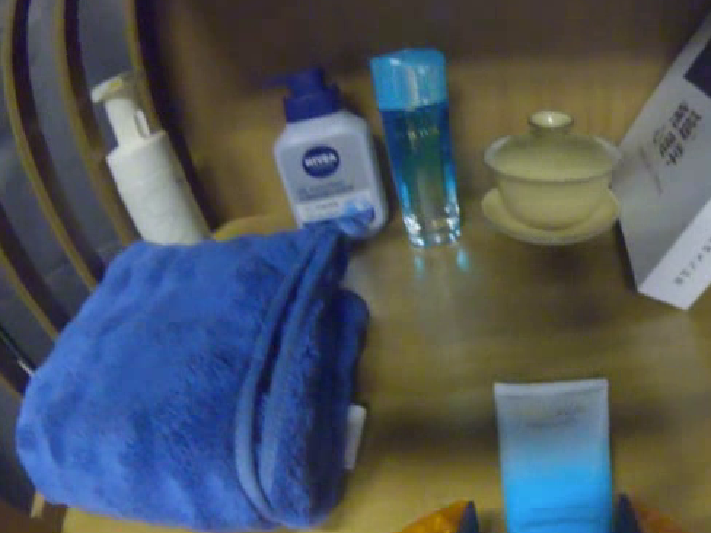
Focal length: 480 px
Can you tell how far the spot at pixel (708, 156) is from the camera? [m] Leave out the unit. 0.175
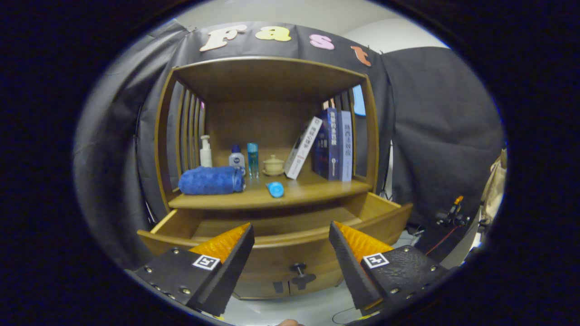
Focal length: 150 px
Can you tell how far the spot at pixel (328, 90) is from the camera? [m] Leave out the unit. 0.488
